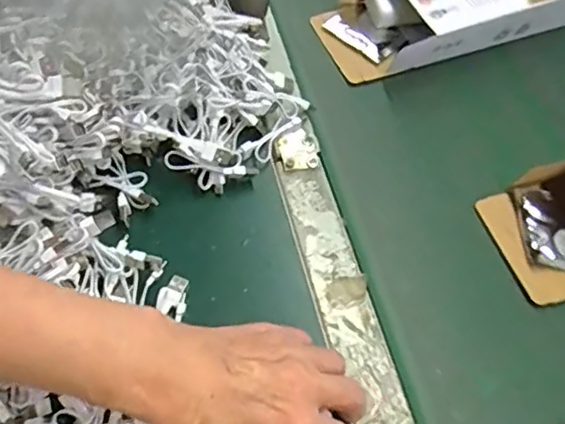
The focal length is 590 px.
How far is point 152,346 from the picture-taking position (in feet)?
0.963

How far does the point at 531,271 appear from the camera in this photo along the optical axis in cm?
46.8

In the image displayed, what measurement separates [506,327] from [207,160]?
0.828 feet

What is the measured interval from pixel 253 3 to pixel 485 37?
0.217 meters

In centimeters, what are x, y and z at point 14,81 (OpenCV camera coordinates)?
(-18.0, -8.8, 37.6)

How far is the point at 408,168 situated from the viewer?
0.506 meters

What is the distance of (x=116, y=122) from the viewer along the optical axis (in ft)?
1.332

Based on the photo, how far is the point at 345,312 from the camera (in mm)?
435

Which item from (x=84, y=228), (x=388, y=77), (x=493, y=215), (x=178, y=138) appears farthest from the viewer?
(x=388, y=77)

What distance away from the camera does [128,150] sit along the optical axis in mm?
460

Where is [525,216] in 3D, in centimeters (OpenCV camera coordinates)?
(19.3, 0.3, 48.9)

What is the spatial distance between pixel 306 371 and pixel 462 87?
1.090ft

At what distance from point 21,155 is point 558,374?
38.9 cm

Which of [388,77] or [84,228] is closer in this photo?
[84,228]

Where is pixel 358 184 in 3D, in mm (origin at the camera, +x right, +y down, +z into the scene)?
(62, -23, 492)

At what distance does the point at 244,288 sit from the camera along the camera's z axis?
16.97 inches

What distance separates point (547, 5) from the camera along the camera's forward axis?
54.6 cm

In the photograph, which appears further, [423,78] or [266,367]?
[423,78]

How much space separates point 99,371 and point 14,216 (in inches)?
6.24

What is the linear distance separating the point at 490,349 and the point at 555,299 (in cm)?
6.4

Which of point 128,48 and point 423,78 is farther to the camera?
point 423,78

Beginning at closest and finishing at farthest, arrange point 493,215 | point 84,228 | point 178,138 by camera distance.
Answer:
point 84,228 → point 178,138 → point 493,215

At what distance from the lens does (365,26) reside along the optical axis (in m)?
0.583
